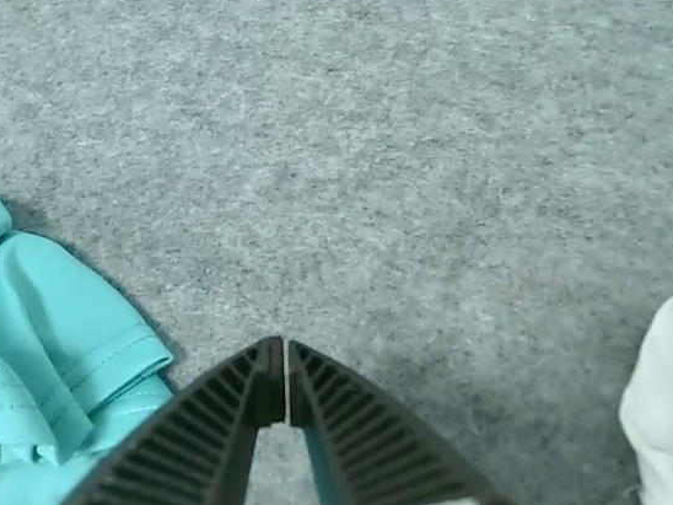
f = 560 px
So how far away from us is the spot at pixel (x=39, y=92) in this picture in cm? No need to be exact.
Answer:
21 centimeters or so.
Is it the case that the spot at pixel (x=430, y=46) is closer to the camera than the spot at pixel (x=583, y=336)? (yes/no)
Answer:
no
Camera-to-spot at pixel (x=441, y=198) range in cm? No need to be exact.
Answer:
It's about 20 centimeters away.
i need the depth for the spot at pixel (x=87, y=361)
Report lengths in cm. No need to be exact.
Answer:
Maybe 17 centimeters.
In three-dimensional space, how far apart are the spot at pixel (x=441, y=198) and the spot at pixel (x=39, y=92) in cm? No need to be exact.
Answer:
15 centimeters
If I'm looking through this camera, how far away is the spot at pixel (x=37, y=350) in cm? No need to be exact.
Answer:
It's 16 centimeters away.
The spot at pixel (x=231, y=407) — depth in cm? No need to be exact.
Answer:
11 centimeters, roughly.
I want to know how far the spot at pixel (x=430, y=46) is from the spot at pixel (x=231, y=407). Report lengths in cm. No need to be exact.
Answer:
About 17 centimeters, straight-line.
